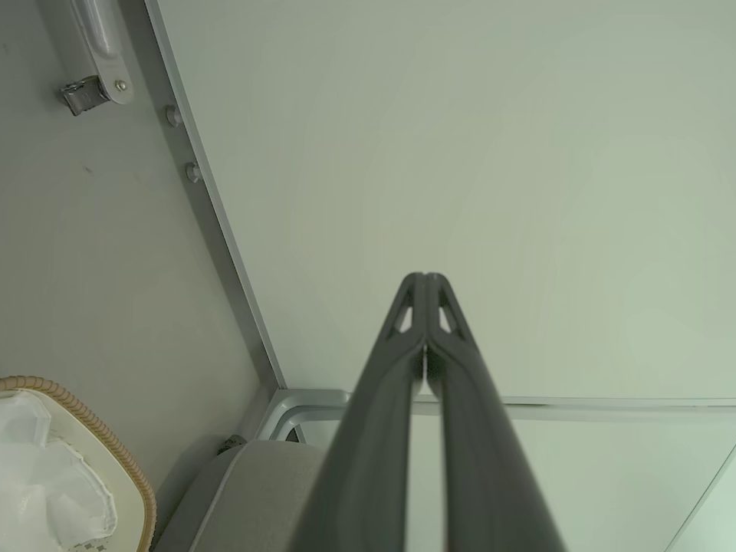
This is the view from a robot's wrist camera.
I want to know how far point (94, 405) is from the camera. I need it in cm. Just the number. 52.1
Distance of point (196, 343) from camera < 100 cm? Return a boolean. True
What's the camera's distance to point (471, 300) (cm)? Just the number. 70.1
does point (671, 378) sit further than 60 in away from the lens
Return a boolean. False
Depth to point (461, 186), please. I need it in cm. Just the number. 56.6
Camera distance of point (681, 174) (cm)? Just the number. 47.4
